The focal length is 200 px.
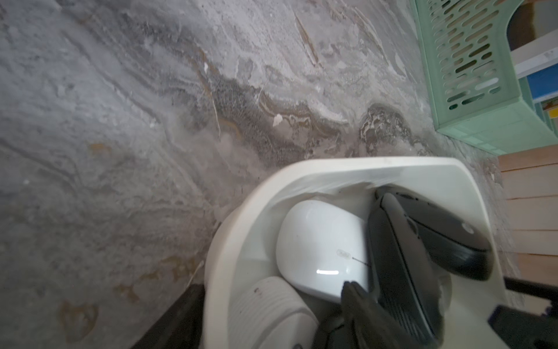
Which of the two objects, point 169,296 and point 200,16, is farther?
point 200,16

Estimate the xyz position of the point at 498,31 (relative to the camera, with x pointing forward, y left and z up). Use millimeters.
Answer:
(256, -293, 180)

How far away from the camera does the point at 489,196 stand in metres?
0.392

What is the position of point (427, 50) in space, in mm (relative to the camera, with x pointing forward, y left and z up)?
(320, -252, 196)

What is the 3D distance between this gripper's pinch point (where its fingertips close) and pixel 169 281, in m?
0.057

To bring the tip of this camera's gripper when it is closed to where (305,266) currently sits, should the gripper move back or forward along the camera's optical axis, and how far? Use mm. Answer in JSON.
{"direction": "forward", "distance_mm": 22}

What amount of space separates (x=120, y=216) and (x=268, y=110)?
0.372 feet

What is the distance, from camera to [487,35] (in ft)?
0.868

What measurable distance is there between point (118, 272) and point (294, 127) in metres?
0.142

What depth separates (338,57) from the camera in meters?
0.209

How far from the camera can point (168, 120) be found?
11.7 cm

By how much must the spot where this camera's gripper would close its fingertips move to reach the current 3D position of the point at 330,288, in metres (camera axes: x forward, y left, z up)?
(0.021, -0.033, -0.011)

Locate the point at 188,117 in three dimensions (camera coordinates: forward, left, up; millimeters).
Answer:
(123, 54, 36)

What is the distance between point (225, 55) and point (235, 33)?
0.88 inches

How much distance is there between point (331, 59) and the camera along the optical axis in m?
0.202

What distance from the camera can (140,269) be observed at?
0.326ft

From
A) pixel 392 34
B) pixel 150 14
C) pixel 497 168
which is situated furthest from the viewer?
pixel 497 168

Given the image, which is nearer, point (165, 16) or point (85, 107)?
point (85, 107)

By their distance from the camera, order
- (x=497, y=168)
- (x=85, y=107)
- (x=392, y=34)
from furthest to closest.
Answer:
(x=497, y=168) > (x=392, y=34) > (x=85, y=107)

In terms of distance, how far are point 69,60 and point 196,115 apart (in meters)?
0.062

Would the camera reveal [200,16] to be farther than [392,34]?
No

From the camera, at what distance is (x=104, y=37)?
107 mm

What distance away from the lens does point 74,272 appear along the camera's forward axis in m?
0.087

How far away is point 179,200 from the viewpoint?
0.113 metres

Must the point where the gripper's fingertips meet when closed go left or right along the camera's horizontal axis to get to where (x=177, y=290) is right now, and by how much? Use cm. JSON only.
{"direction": "left", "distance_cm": 5.2}

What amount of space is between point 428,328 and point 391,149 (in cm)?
17.8

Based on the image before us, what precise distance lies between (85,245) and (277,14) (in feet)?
0.683
